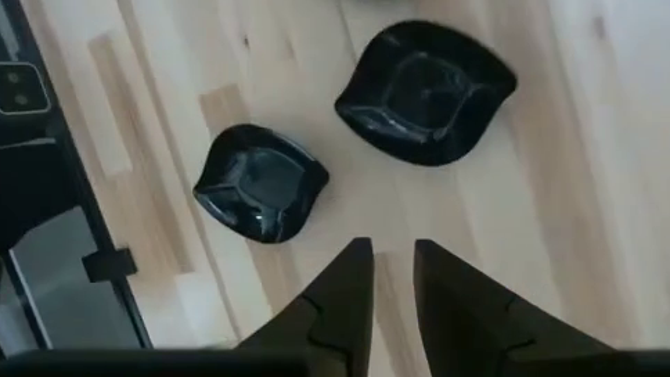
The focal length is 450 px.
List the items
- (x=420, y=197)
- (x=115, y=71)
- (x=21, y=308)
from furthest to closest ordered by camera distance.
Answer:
1. (x=21, y=308)
2. (x=115, y=71)
3. (x=420, y=197)

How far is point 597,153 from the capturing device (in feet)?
0.874

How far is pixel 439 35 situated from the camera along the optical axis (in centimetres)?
26.2

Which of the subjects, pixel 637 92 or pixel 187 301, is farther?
pixel 187 301

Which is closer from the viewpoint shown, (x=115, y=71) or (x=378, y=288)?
(x=378, y=288)

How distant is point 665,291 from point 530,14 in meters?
0.187

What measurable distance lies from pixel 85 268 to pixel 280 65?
0.279 m

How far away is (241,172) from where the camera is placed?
13.21 inches

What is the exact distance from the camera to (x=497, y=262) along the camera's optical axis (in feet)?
0.978

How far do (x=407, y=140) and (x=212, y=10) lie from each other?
19.1 centimetres

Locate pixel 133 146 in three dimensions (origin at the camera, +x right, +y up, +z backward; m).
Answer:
(-0.177, 0.037, -0.399)

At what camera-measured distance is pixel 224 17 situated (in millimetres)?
346

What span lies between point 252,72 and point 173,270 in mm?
189

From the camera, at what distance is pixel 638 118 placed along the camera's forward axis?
25.6 centimetres

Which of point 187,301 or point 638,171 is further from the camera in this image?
point 187,301

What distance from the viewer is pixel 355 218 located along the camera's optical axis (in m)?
0.332

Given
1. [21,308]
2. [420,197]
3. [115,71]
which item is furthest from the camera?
[21,308]

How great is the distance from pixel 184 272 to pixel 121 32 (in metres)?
0.212

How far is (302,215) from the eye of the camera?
327 millimetres

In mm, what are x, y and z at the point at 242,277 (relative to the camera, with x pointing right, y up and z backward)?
(-76, -74, -377)

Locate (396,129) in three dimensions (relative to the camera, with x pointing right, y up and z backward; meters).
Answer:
(0.038, 0.037, -0.278)

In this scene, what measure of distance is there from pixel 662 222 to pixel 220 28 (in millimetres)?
330

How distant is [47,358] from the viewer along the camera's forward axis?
0.123 feet
